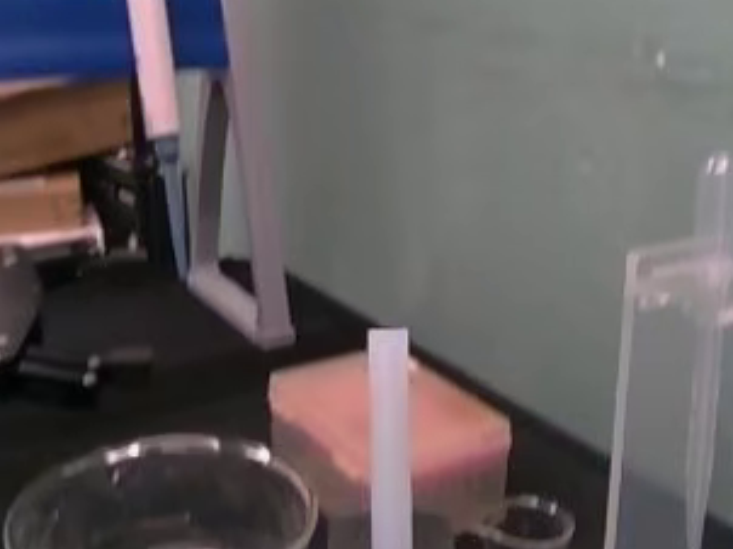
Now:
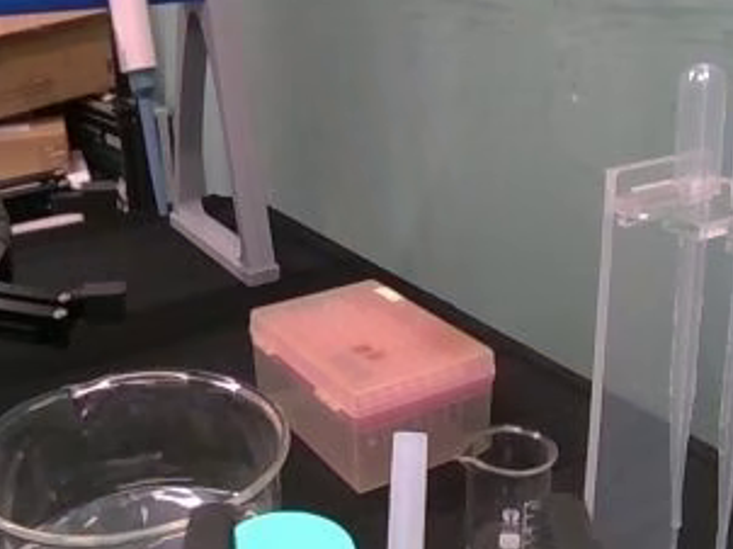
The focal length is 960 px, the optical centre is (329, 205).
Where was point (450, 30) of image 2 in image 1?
[464, 99]
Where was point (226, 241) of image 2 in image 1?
[243, 304]
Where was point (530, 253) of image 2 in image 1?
[541, 321]
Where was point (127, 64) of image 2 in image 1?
[152, 129]
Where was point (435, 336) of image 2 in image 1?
[452, 405]
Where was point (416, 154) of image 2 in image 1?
[428, 219]
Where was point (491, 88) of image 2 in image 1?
[504, 157]
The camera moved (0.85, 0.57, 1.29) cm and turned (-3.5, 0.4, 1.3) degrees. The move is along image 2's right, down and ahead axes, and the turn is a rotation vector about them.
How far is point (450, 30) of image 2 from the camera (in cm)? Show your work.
In image 1: (464, 99)
Lens distortion: small
Without the rotation = (464, 99) rotated by (3.5, -0.4, -1.3) degrees = (455, 36)
Parallax in y = 36 - 30 = 6 px, too small to triangulate
Estimated depth: about 107.0 cm
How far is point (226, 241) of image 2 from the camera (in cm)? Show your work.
In image 1: (243, 304)
Lens distortion: small
Without the rotation = (243, 304) rotated by (3.5, -0.4, -1.3) degrees = (238, 247)
Parallax in x = 238 - 226 = 12 px
Pixels from centre = 238 - 329 = -91 px
Depth = (focal length * move right - pixels from centre * move ahead) / parallax = (960 * 0.85 - (-91) * 1.29) / 12 = (816 - (-117.39)) / 12 = 933.39 / 12 = 77.8 cm
